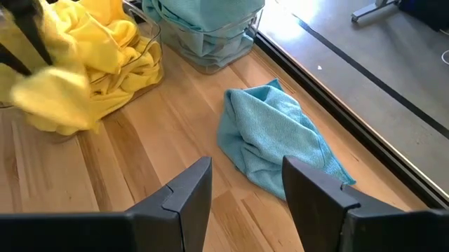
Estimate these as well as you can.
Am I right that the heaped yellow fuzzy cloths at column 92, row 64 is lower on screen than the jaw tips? no
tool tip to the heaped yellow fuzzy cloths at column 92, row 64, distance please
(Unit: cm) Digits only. 32
